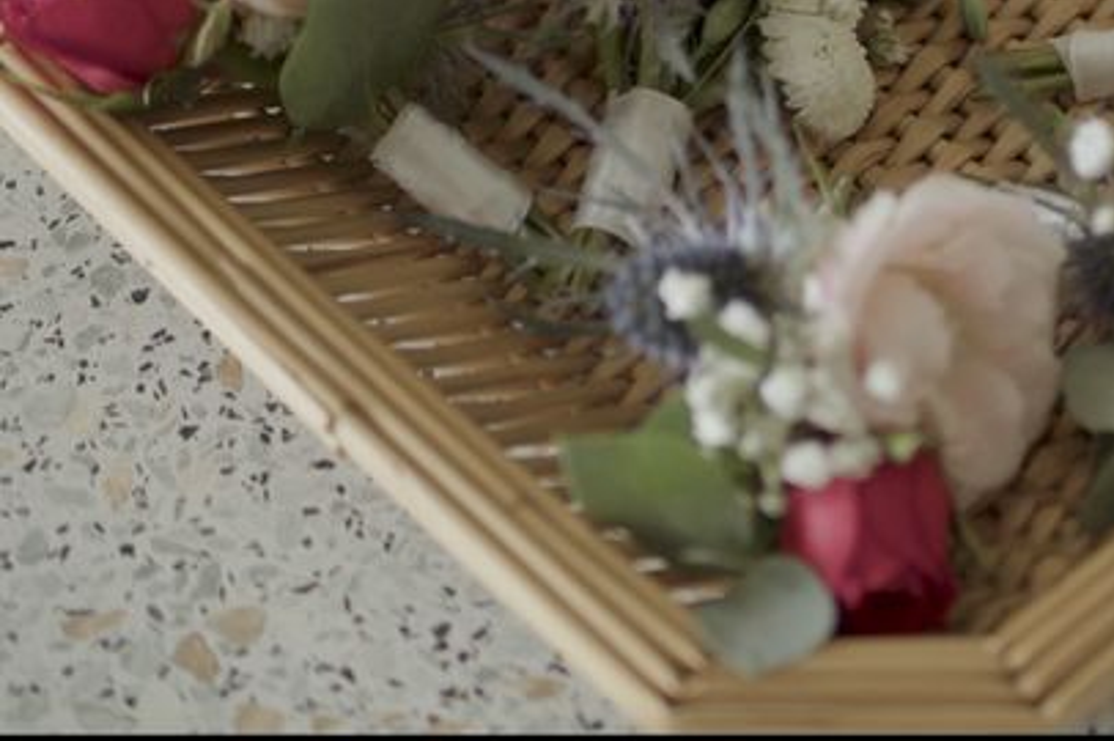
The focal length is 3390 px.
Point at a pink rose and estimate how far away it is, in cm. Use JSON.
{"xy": [947, 322], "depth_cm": 56.5}
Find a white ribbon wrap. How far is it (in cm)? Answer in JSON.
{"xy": [448, 174], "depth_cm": 61.5}
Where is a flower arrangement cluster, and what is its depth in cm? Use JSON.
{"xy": [821, 385], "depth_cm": 54.5}
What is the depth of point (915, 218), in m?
0.553
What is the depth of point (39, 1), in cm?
59.3
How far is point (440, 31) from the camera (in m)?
0.617
